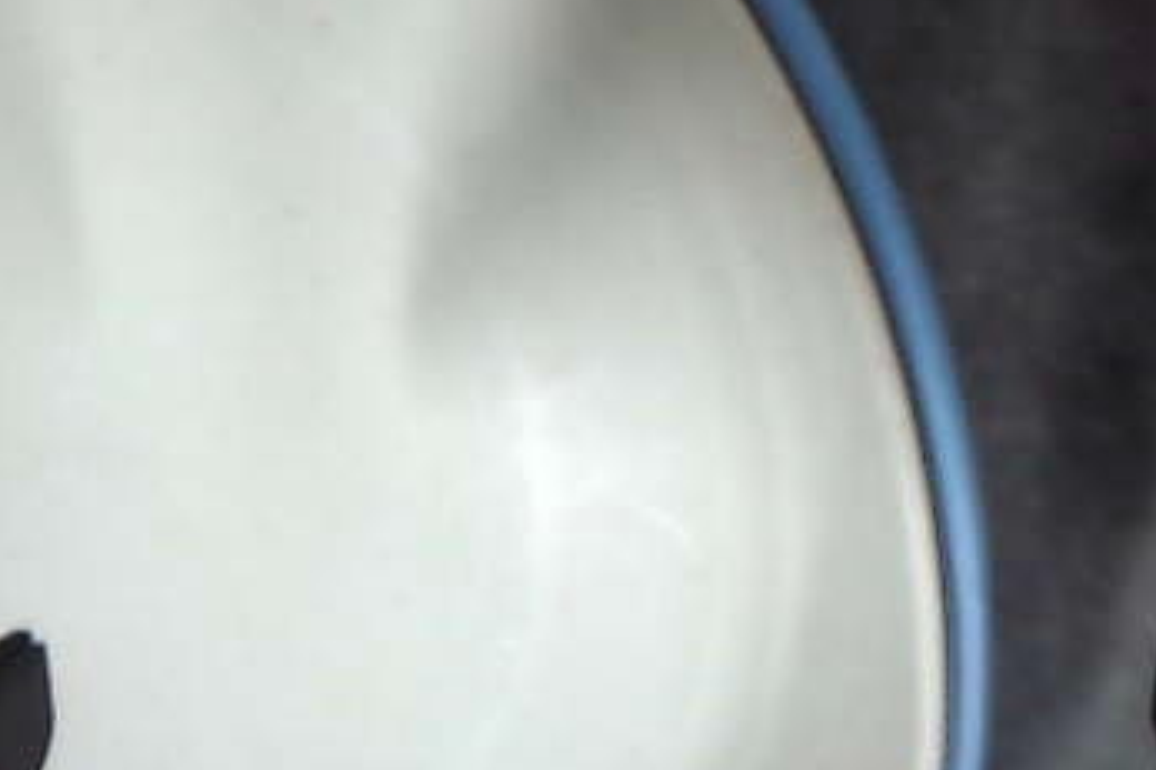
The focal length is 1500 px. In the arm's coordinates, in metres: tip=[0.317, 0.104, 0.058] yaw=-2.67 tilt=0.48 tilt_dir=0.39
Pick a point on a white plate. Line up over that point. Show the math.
White plate: pixel (171, 178)
Spot straight below the gripper: (723, 559)
Offset right in the picture ~ -0.064 m
Offset up in the picture ~ 0.029 m
Picture right, in the arm's axes = (cos(yaw), sin(yaw)) = (cos(-2.67), sin(-2.67)) = (-0.891, -0.454)
Picture up, in the arm's axes = (-sin(yaw), cos(yaw)) = (0.454, -0.891)
Move = offset right * picture right + offset up * picture up = -0.064 * (-0.891, -0.454) + 0.029 * (0.454, -0.891) = (0.070, 0.003) m
Target = tip + move = (0.317, 0.104) + (0.070, 0.003) = (0.387, 0.107) m
Length of the move = sqrt(0.070**2 + 0.003**2) = 0.070 m
Lined up to begin with (within 0.02 m)? 0.070 >= 0.02, so no
